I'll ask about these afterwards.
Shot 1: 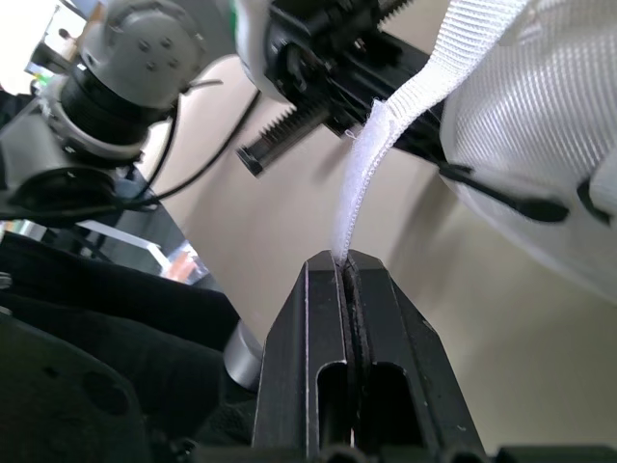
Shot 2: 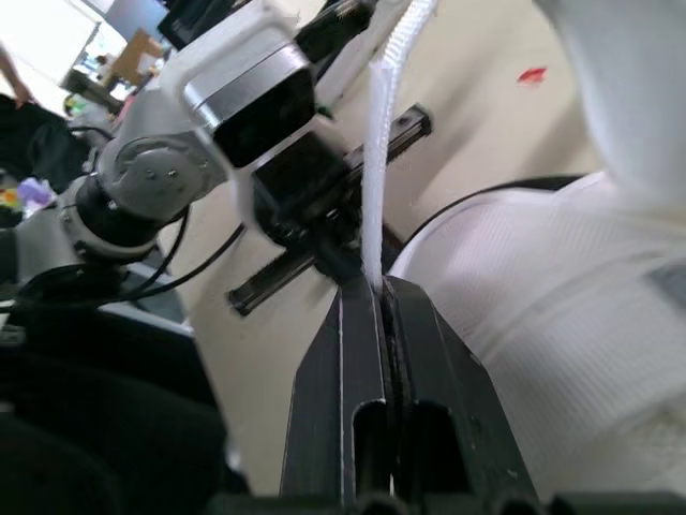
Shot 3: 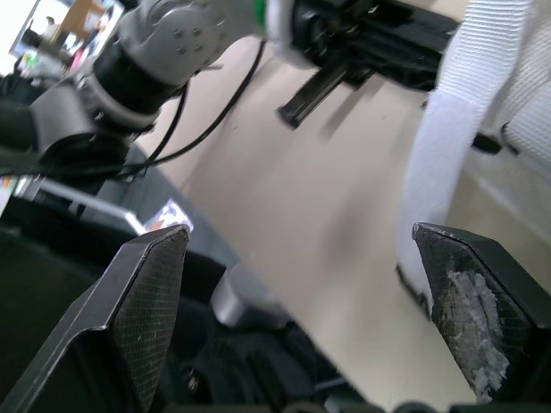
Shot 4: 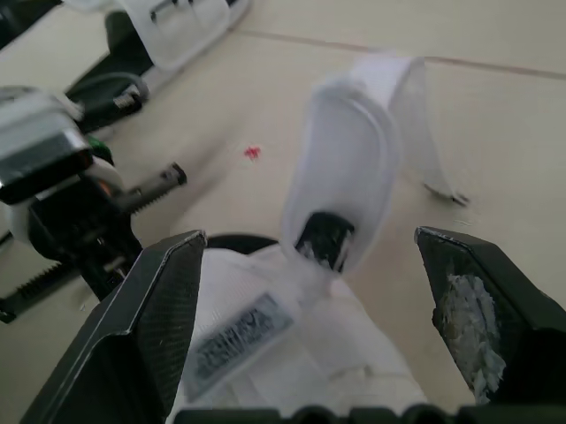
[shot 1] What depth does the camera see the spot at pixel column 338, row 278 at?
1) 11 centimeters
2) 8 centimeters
2) 8 centimeters
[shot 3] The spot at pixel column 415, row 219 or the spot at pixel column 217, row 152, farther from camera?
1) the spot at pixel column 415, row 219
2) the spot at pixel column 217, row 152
2) the spot at pixel column 217, row 152
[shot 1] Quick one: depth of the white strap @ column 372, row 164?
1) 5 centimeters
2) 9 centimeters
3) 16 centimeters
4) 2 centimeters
2) 9 centimeters
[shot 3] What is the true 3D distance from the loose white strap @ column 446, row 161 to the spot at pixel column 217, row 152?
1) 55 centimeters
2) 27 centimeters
2) 27 centimeters
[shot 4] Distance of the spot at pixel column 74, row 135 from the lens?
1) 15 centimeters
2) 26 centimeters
1) 15 centimeters
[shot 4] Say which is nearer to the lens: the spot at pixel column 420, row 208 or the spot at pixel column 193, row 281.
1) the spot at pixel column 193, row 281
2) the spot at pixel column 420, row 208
1) the spot at pixel column 193, row 281
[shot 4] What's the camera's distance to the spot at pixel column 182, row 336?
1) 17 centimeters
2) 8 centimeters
2) 8 centimeters
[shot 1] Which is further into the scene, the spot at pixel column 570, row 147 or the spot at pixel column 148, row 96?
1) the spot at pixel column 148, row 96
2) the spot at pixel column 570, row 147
1) the spot at pixel column 148, row 96
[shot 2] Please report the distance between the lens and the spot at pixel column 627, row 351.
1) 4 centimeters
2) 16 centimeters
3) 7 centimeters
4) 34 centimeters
3) 7 centimeters
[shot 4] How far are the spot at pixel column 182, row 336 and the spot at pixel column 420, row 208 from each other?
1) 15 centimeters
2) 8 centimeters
1) 15 centimeters
